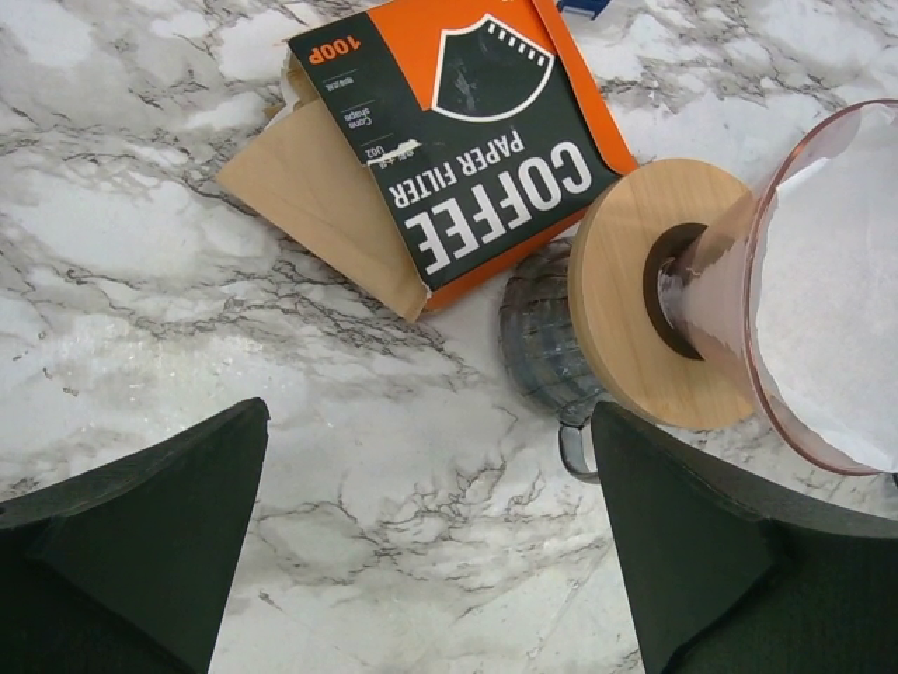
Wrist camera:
### Give me the fingertip distance to the round wooden disc. Use cm. Return JSON.
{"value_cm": 12.7}

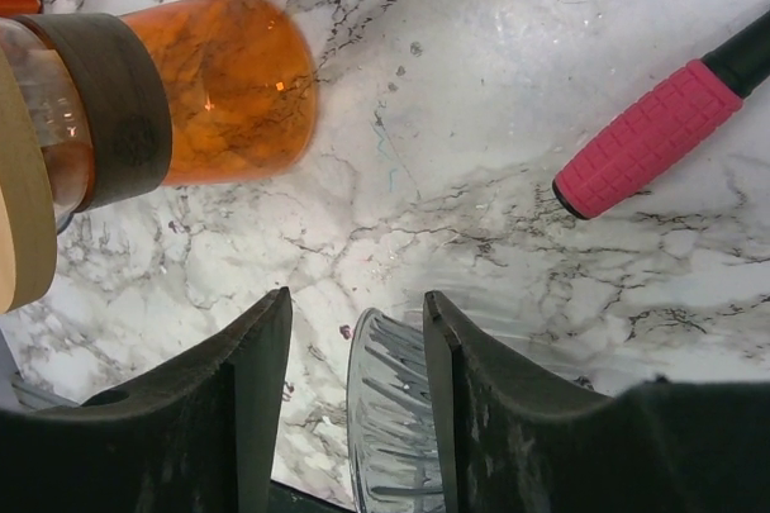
### Give me the fingertip distance to the pink handle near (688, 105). Use cm. Return JSON.
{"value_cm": 11.0}

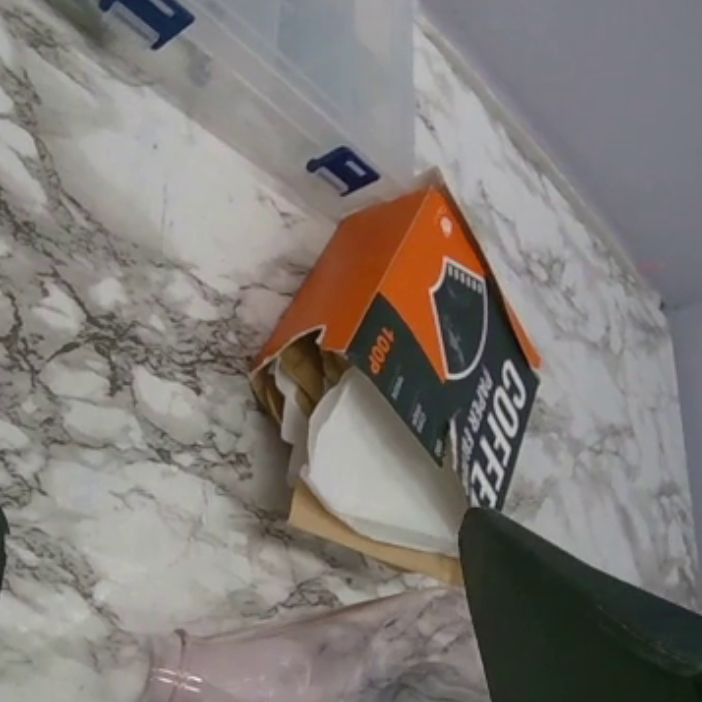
### Give me the fingertip distance to the orange-and-black cardboard coffee filter box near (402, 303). Use cm. Return JSON.
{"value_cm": 20.7}

